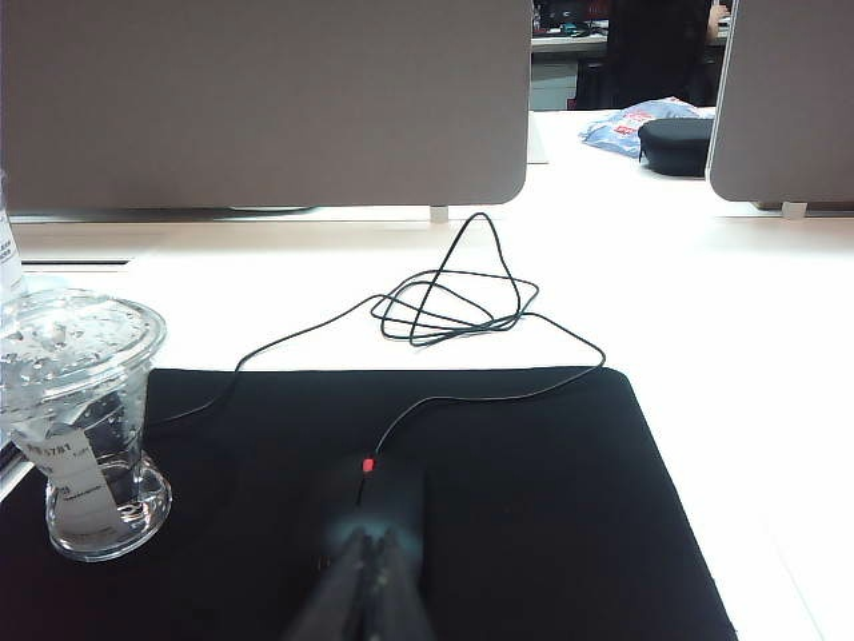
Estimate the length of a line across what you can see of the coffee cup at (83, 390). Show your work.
Physical span ≈ 13.0 cm
Endpoints: (80, 289), (89, 562)
Span in the image = √((89 − 80)² + (562 − 289)²) = 273 px
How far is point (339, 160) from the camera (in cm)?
69.4
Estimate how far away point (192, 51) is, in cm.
64.9
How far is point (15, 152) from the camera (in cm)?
72.4
